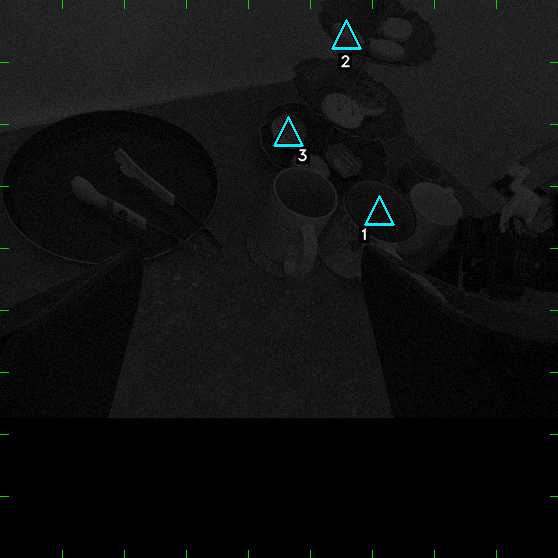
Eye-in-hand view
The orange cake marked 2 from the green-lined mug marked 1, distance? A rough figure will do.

The distance is about 24 cm.

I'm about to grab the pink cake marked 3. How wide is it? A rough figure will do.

Best guess: 7 cm.

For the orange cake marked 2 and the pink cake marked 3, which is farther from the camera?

The pink cake lies farther out.

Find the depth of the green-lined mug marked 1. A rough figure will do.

52 cm from the camera.

